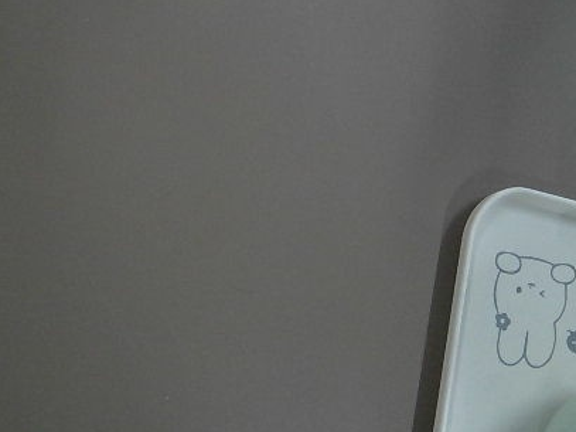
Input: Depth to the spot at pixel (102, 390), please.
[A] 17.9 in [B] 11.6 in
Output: [B]
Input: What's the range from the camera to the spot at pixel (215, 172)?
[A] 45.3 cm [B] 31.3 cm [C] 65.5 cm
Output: [B]
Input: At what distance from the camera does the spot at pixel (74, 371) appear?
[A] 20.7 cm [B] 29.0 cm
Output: [B]
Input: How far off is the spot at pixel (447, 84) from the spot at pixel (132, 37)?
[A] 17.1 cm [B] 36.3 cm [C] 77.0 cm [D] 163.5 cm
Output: [A]
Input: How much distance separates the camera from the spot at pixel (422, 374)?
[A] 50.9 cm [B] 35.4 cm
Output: [B]
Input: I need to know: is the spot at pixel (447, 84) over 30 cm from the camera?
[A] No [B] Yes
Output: [B]
